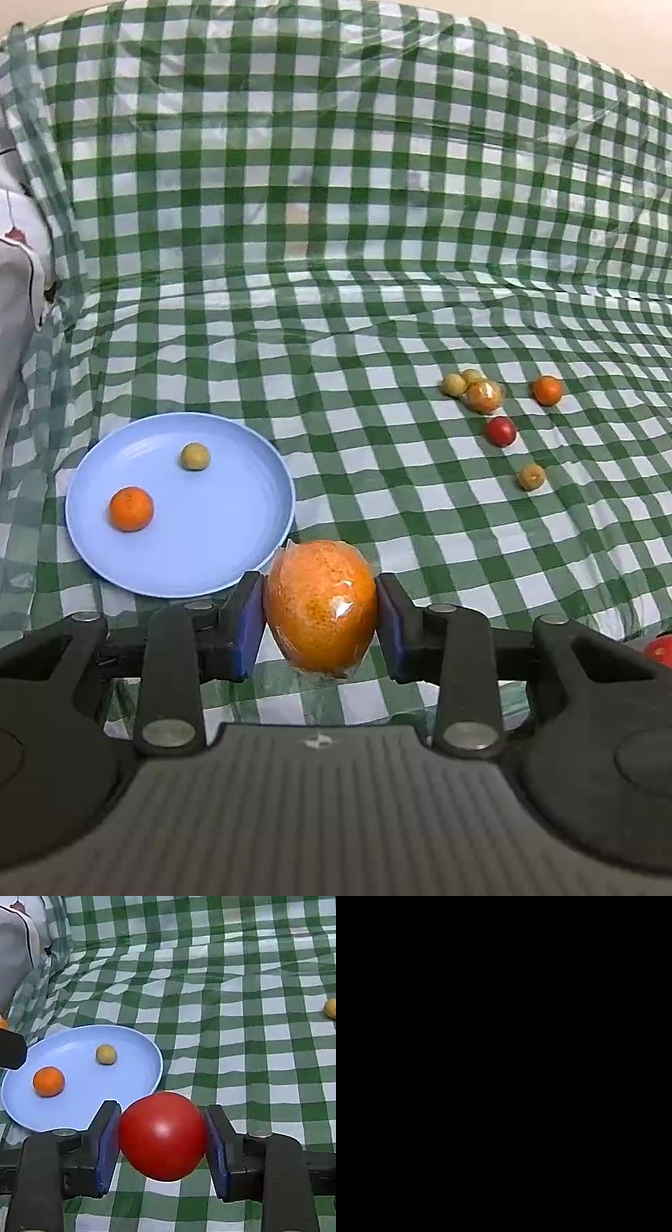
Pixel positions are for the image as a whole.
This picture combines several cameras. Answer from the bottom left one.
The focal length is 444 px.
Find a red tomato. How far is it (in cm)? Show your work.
Pixel: (163, 1136)
Edges: (146, 1097), (182, 1178)
Apparent size = √((182 - 146)² + (1178 - 1097)²) = 89 px
Physical size ≈ 2.6 cm
Distance from the camera = focal length · physical size / apparent size = 444 · 2.6 / 89 = 13.0 cm
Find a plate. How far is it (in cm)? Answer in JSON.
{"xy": [135, 1070], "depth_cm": 52.6}
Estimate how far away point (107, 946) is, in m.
0.84
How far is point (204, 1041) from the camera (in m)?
0.57
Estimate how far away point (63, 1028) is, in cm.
59.4
